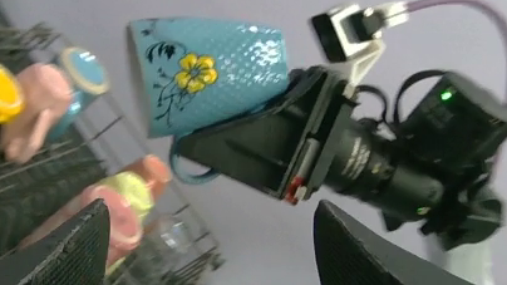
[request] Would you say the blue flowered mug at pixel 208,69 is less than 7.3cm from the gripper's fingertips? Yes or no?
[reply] no
